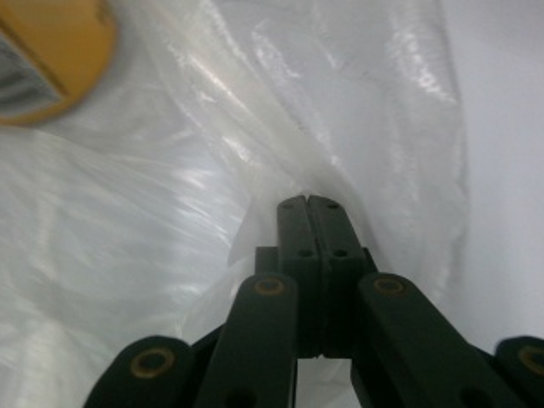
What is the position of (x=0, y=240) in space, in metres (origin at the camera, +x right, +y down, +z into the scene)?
(-0.086, 0.012, 0.116)

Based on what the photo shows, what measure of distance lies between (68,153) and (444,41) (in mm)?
126

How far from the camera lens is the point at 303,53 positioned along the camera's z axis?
12.1 cm

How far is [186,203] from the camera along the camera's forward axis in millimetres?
117

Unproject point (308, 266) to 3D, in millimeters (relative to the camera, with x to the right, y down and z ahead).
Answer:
(8, 13, 78)

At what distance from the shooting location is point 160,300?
0.11 meters

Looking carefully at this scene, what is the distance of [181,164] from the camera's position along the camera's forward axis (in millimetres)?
120

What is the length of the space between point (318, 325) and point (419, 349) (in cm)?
2.9

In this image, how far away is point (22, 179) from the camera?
116mm

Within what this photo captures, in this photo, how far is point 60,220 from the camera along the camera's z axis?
115 millimetres

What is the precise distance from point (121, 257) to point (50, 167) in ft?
0.12

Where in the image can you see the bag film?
[311,170]

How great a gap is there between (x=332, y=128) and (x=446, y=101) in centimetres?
3.5

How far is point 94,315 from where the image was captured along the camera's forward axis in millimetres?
114

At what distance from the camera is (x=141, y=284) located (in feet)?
0.37
